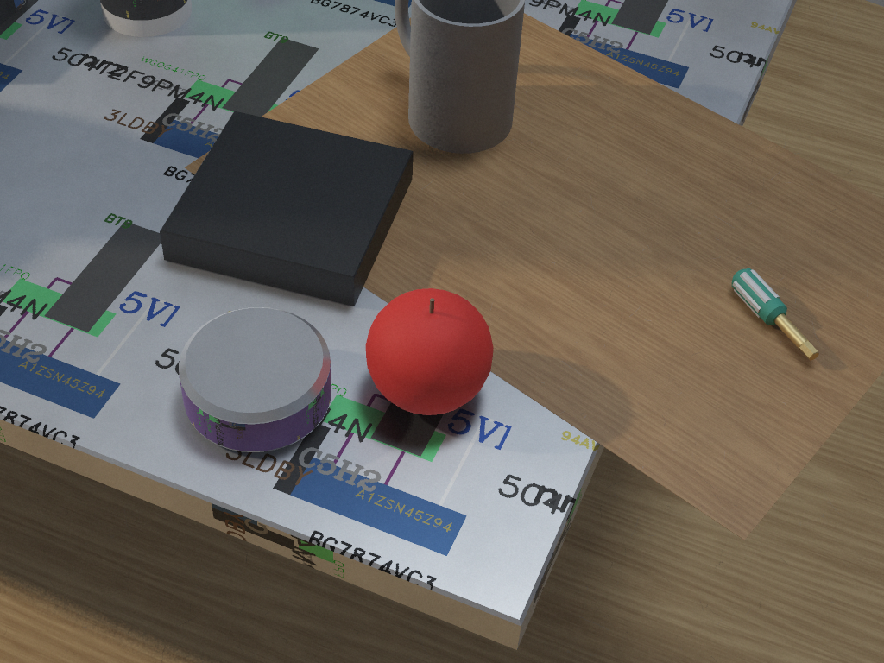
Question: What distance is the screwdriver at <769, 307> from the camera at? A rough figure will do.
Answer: It's 82 centimetres away.

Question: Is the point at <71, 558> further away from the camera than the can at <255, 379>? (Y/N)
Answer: Y

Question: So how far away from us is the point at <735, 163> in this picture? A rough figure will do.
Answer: Around 93 centimetres.

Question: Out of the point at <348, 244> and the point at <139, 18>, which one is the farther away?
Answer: Looks like the point at <139, 18>.

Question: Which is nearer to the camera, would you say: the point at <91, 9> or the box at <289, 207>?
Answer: The box at <289, 207> is closest.

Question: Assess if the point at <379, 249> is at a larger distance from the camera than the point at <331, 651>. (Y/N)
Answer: N

